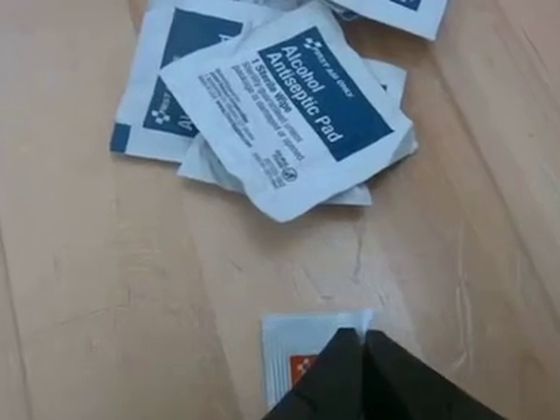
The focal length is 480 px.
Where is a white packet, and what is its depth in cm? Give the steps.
Position in the image: (293, 111)
Edge pixels: (242, 36), (347, 188)
Apparent span = sqrt((347 - 242)**2 + (188 - 36)**2) = 185 px
Real span ~ 4.8 cm
Depth = focal length * real span / apparent span = 480 * 4.8 / 185 = 12.5 cm
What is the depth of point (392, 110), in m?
0.125
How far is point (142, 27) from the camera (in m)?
0.125
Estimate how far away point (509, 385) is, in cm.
11.4
